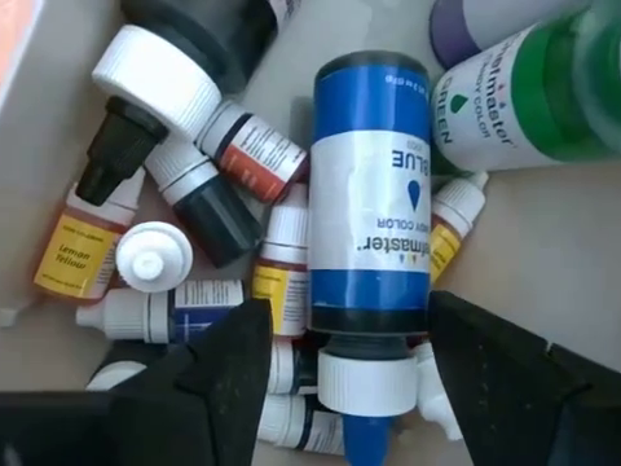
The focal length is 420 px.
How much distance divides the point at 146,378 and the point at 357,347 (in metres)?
0.062

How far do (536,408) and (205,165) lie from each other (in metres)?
0.095

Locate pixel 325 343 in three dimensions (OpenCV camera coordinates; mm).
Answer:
(5, 34, 130)

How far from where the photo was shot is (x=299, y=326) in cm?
12.5

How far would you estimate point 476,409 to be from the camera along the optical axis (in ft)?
0.268

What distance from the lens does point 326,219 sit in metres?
0.115

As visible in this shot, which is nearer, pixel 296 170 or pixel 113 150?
pixel 113 150

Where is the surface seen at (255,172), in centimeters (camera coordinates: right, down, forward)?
(-1.5, -1.7, 11.7)

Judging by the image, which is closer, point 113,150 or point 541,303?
point 113,150

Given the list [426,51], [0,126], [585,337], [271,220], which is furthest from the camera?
[426,51]

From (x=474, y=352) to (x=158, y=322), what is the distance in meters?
0.085

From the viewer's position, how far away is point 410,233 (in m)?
0.112

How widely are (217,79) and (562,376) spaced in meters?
0.094

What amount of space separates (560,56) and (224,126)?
82 millimetres

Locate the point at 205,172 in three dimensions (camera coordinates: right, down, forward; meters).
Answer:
(-0.029, -0.017, 0.117)

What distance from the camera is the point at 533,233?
0.415ft

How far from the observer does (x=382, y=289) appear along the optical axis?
10.9 cm

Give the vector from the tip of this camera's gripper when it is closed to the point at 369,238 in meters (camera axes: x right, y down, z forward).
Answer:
(0.004, -0.017, 0.001)

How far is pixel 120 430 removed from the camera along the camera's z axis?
38mm

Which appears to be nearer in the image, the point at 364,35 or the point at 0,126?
the point at 0,126

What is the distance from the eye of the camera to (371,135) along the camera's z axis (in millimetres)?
110

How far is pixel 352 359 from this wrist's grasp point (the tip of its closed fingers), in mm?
14

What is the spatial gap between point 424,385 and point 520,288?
4.1 cm

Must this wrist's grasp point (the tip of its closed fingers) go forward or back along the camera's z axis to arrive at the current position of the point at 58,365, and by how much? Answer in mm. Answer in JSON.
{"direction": "forward", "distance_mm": 19}

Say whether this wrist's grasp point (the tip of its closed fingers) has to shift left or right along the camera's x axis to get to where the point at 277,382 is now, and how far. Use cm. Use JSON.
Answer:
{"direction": "left", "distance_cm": 2.1}

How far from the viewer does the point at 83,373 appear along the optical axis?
0.130m

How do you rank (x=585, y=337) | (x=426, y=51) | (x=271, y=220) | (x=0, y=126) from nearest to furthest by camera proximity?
(x=0, y=126) < (x=585, y=337) < (x=271, y=220) < (x=426, y=51)
